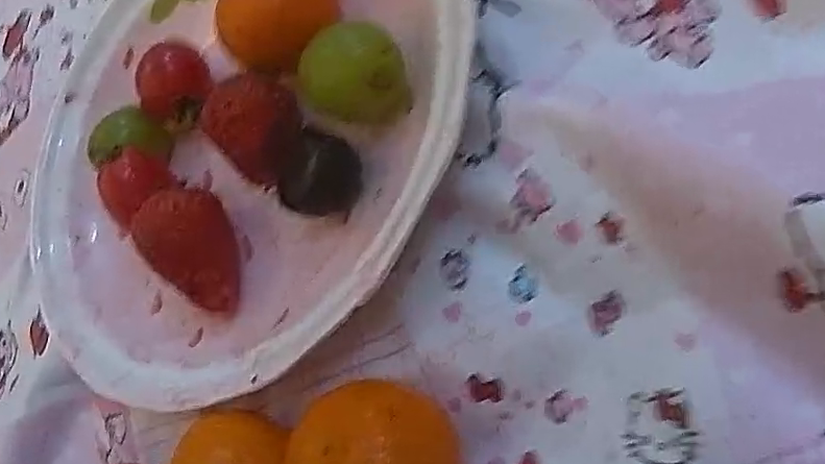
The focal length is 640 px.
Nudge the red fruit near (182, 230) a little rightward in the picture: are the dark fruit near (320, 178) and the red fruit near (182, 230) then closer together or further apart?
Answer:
Closer together.
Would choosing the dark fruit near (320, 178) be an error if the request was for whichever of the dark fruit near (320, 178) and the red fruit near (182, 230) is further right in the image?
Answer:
No.
